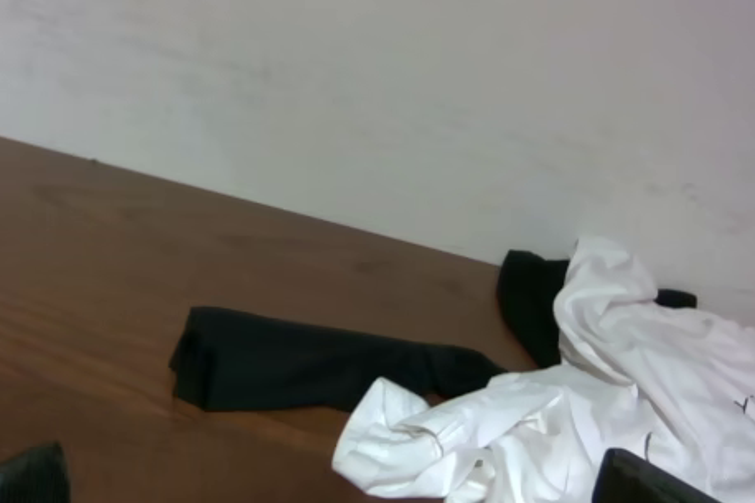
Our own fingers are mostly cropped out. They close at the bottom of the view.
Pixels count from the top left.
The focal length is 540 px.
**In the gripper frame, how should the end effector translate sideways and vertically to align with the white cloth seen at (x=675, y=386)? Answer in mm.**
right by 238 millimeters, then down by 142 millimeters

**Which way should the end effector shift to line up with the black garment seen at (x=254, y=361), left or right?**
left

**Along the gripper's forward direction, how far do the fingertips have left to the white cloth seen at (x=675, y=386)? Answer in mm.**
239 millimeters

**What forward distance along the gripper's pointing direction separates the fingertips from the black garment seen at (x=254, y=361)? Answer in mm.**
228 millimeters

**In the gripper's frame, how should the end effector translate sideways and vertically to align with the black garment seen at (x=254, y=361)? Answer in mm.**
left by 52 millimeters, then down by 116 millimeters

